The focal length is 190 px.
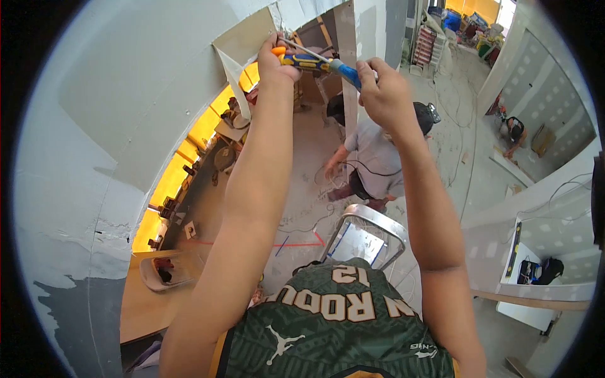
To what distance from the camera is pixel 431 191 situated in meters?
0.23

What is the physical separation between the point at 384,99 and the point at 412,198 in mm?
148

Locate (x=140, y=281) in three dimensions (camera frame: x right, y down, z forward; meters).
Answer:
(-2.364, 1.113, 1.671)

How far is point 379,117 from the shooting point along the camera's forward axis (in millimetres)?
223

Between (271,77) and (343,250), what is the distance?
1014 mm

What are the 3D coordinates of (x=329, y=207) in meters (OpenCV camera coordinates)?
(0.221, 0.100, 2.542)

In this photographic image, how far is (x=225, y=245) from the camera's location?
237mm

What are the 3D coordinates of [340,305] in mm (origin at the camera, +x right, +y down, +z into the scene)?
(44, 167, 272)

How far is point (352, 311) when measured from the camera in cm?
25.7

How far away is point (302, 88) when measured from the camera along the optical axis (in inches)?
118.09

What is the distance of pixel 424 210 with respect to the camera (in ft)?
0.82

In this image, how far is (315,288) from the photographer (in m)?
0.32

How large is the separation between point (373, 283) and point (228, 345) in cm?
29.2

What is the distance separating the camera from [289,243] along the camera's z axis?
2.51m

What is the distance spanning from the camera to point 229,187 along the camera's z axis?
0.921 ft
